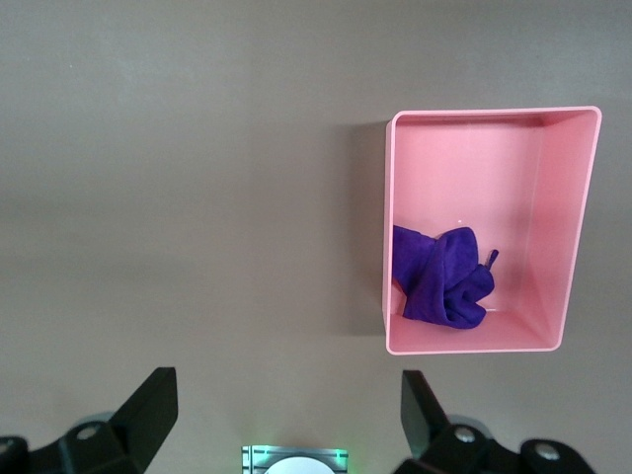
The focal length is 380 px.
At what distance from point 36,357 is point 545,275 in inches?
32.90

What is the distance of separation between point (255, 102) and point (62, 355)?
541 mm

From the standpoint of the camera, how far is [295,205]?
570mm

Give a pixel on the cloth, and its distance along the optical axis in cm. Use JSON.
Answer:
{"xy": [445, 276], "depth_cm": 56.3}

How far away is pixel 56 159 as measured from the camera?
0.55 m

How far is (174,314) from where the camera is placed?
626mm

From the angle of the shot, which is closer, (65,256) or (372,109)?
(372,109)

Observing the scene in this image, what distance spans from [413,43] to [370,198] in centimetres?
21.5

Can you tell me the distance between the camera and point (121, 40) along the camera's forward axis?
50.6 cm

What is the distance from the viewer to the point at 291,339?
63.7cm

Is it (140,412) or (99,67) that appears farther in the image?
(99,67)

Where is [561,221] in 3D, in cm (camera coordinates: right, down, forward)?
(32.5, -2.3, 50.7)

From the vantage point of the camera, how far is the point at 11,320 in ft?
2.07

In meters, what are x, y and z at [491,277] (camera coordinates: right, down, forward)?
(0.267, 0.061, 0.589)

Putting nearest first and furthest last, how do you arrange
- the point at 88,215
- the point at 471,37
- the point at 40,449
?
the point at 40,449, the point at 471,37, the point at 88,215

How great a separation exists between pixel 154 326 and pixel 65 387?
21.5 centimetres

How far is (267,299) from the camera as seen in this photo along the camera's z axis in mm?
616

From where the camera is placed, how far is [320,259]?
0.59 metres
